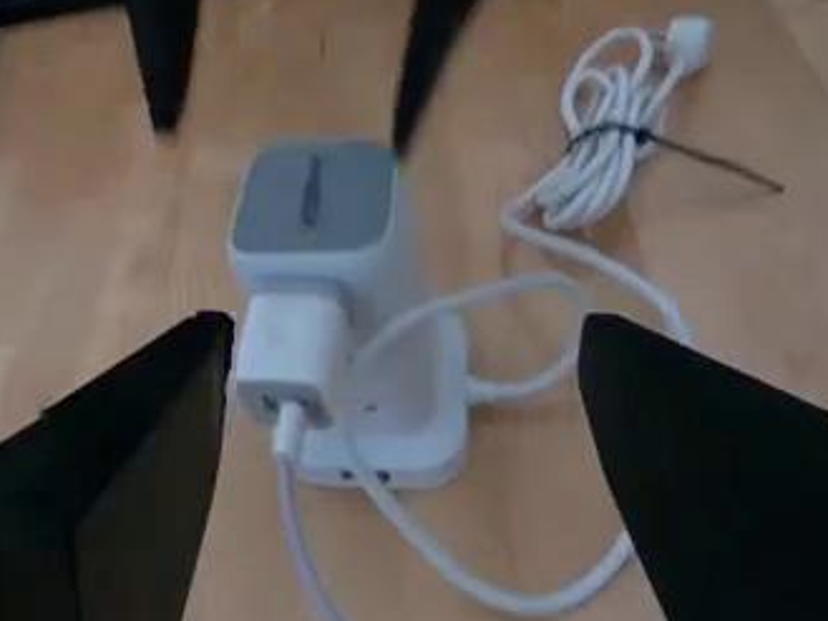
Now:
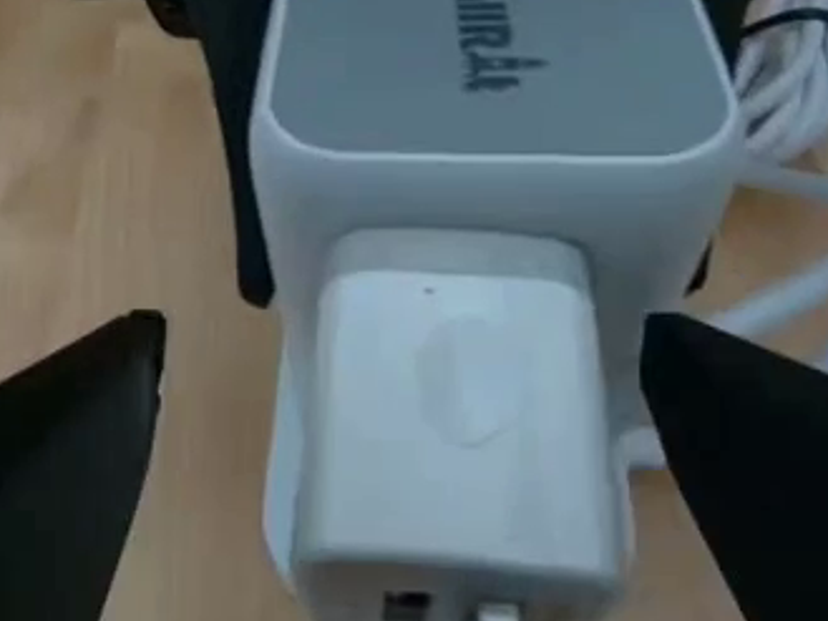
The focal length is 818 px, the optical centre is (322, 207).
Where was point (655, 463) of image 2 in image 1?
[490, 401]
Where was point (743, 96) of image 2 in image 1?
[577, 181]
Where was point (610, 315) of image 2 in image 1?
[359, 316]
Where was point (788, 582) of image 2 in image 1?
on the gripper
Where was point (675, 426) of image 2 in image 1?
on the gripper
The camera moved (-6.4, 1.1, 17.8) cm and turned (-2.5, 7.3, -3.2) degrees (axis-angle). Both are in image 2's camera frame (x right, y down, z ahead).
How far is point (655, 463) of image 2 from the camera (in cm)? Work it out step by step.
Same point in image 1: (490, 401)
Lens distortion: small
Without the rotation = (490, 401) rotated by (2.5, -7.3, 3.2) degrees = (373, 367)
Shift in x = 373 - 655 = -282 px
Pixels from centre = 373 - 322 = 51 px
Depth = (focal length * move right - pixels from centre * move ahead) / shift = (818 * (-6.4) - 51 * 17.8) / (-282) = (-5235.2 - 907.8) / (-282) = -6143 / (-282) = 21.8 cm
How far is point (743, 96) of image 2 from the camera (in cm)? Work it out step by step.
Same point in image 1: (577, 181)
Lens distortion: small
Without the rotation = (577, 181) rotated by (2.5, -7.3, 3.2) degrees = (469, 158)
Shift in x = 469 - 743 = -274 px
Pixels from centre = 469 - 322 = 147 px
Depth = (focal length * move right - pixels from centre * move ahead) / shift = (818 * (-6.4) - 147 * 17.8) / (-274) = (-5235.2 - 2616.6) / (-274) = -7851.8 / (-274) = 28.7 cm
